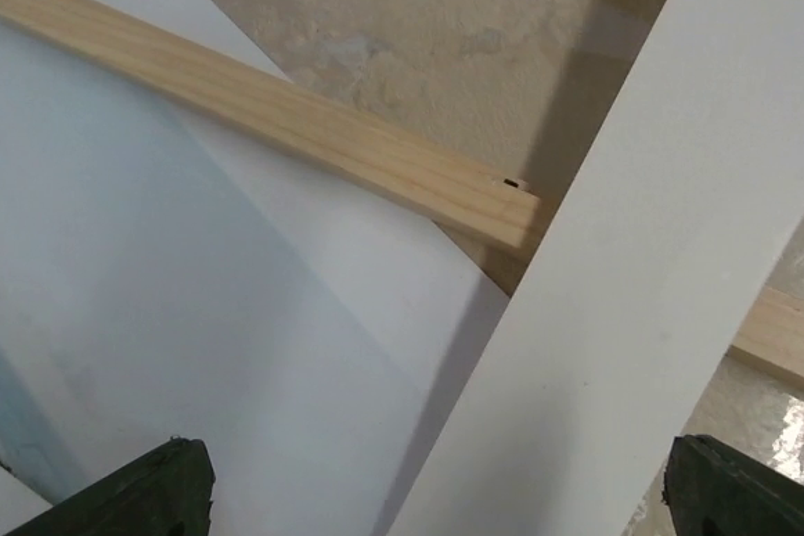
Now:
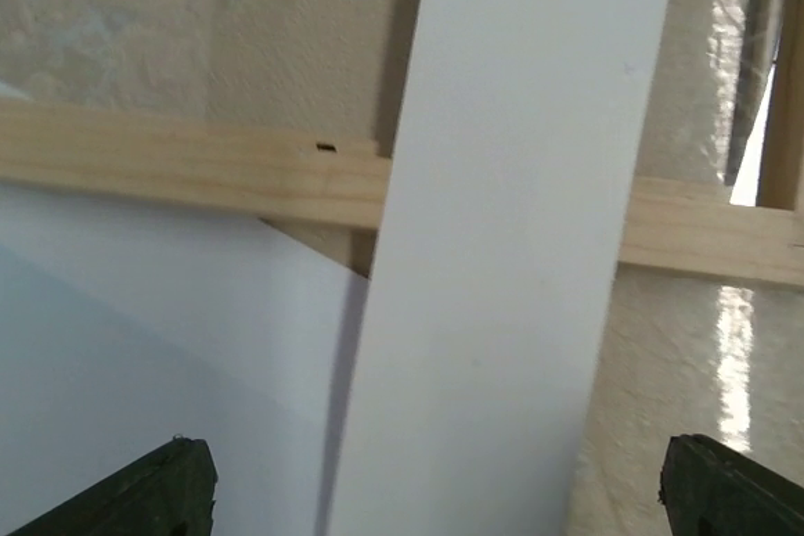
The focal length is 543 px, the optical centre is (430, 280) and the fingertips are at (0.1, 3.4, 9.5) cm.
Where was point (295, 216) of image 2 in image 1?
[472, 228]
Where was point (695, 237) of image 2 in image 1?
[793, 342]
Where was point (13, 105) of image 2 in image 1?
[280, 84]
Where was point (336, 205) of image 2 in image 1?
[508, 229]
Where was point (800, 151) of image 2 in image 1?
out of view
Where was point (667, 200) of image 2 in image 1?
[777, 305]
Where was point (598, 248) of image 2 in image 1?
[723, 320]
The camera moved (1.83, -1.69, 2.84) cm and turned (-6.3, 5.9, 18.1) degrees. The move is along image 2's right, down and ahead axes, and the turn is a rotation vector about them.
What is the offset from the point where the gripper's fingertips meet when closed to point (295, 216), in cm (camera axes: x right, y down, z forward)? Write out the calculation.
Same point in image 1: (472, 228)
Lens distortion: small
Corrected for the turn = (472, 228) rotated by (6.3, -5.9, -18.1) degrees = (389, 166)
Disparity in x = 389 - 295 = 94 px
Pixels from centre = 389 - 430 = -41 px
Depth = (focal length · move right - pixels from centre · move ahead) / disparity = (543 · 1.83 - (-41) · 2.84) / 94 = (993.69 - (-116.44)) / 94 = 1110.13 / 94 = 11.8 cm
Right of the camera = (x - centre x) · depth / focal length = (295 - 430) · 11.8 / 543 = -2.9 cm
Down from the camera = (y - centre y) · depth / focal length = (216 - 280) · 11.8 / 543 = -1.4 cm
Offset = (right, down, depth) - fingertips = (-2.9, -1.4, 11.8) - (0.1, 3.4, 9.5) = (-3.0, -4.8, 2.3) cm
Between the fingers? no
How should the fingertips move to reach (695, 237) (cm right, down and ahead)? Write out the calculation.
Same point in image 1: (793, 342)
Lens distortion: small
Corrected for the turn = (793, 342) rotated by (6.3, -5.9, -18.1) degrees = (711, 180)
Disparity in y = 180 - 237 = -57 px
Pixels from centre = 180 - 280 = -100 px
Depth = (focal length · move down - pixels from centre · move ahead) / disparity = (543 · (-1.69) - (-100) · 2.84) / (-57) = (-917.67 - (-284)) / (-57) = -633.67 / (-57) = 11.1 cm
Right of the camera = (x - centre x) · depth / focal length = (695 - 430) · 11.1 / 543 = 5.4 cm
Down from the camera = (y - centre y) · depth / focal length = (237 - 280) · 11.1 / 543 = -0.9 cm
Offset = (right, down, depth) - fingertips = (5.4, -0.9, 11.1) - (0.1, 3.4, 9.5) = (5.3, -4.3, 1.6) cm
Between the fingers? no
